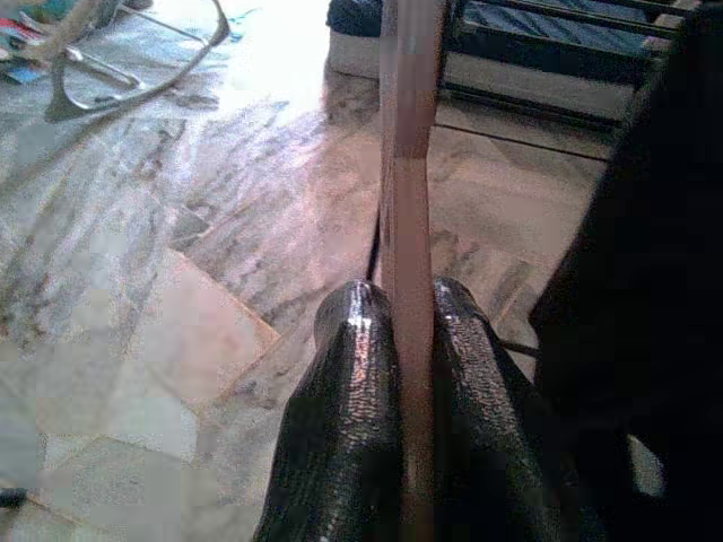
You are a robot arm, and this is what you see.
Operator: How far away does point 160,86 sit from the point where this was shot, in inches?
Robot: ~50.3 inches
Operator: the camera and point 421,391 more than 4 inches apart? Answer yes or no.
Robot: no
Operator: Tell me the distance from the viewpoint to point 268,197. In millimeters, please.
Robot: ~1069 millimeters
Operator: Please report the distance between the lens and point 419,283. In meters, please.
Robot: ~0.075 meters
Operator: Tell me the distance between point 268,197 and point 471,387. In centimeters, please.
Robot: ~104.8 centimeters
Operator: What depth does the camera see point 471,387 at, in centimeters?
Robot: ~6.3 centimeters
